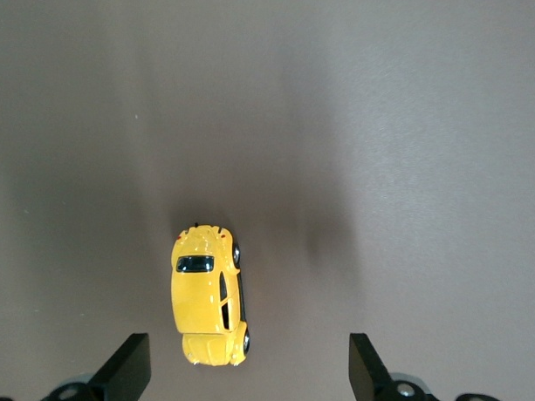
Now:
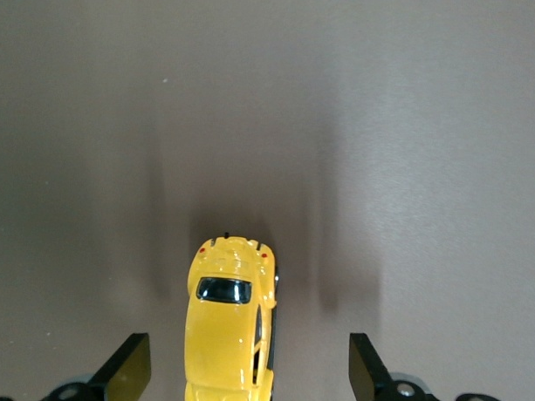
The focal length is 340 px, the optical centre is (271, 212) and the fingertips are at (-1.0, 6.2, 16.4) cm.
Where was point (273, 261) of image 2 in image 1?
[231, 239]
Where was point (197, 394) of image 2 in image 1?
[189, 342]
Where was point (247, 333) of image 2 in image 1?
[214, 292]
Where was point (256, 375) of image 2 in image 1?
[227, 322]
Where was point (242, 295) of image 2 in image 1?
[208, 266]
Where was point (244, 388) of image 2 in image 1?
[219, 332]
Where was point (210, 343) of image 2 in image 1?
[190, 302]
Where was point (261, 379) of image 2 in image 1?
[234, 326]
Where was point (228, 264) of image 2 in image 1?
[197, 245]
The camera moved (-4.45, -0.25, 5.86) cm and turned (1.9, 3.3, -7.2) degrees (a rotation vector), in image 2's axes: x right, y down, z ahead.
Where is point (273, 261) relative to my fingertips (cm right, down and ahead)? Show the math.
In image 1: (231, 239)
Lens distortion: small
Without the rotation = (231, 239) rotated by (-1.9, -3.3, 7.2) degrees = (207, 244)
Parallax in x = 207 - 273 = -66 px
Pixels from centre = 207 - 271 = -64 px
Depth = (focal length × move right - pixels from centre × move ahead) / parallax = (340 × (-4.45) - (-64) × 5.86) / (-66) = (-1513 - (-375.04)) / (-66) = -1137.96 / (-66) = 17.2 cm
Right of the camera = (x - centre x) × depth / focal length = (273 - 271) × 17.2 / 340 = 0.1 cm
Down from the camera = (y - centre y) × depth / focal length = (261 - 212) × 17.2 / 340 = 2.5 cm
From the fingertips = (right, down, depth) - fingertips = (0.1, 2.5, 17.2) - (-1.0, 6.2, 16.4) = (1.1, -3.7, 0.8) cm
Between the fingers? no
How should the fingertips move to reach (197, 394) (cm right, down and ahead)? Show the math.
In image 1: (189, 342)
Lens distortion: small
Without the rotation = (189, 342) rotated by (-1.9, -3.3, 7.2) degrees = (150, 344)
Parallax in y = 344 - 394 = -50 px
Pixels from centre = 344 - 212 = 132 px
Depth = (focal length × move down - pixels from centre × move ahead) / parallax = (340 × (-0.25) - 132 × 5.86) / (-50) = (-85 - 773.52) / (-50) = -858.52 / (-50) = 17.2 cm
Right of the camera = (x - centre x) × depth / focal length = (197 - 271) × 17.2 / 340 = -3.7 cm
Down from the camera = (y - centre y) × depth / focal length = (394 - 212) × 17.2 / 340 = 9.2 cm
From the fingertips = (right, down, depth) - fingertips = (-3.7, 9.2, 17.2) - (-1.0, 6.2, 16.4) = (-2.7, 3.0, 0.8) cm
Between the fingers? no
